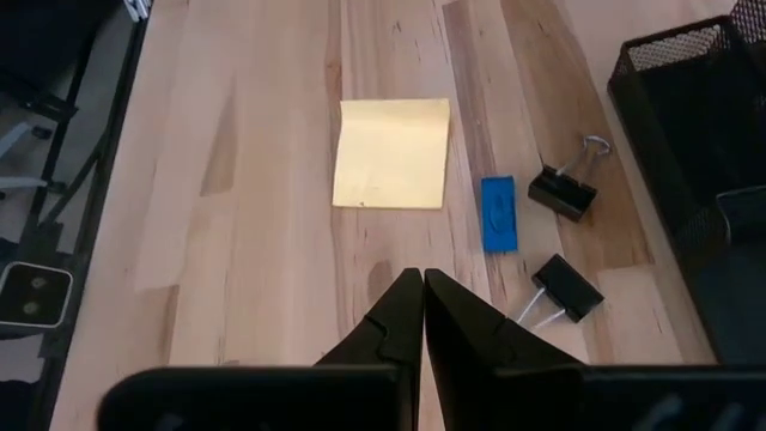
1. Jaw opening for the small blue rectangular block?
1.9 centimetres
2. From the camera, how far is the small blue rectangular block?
23.7 centimetres
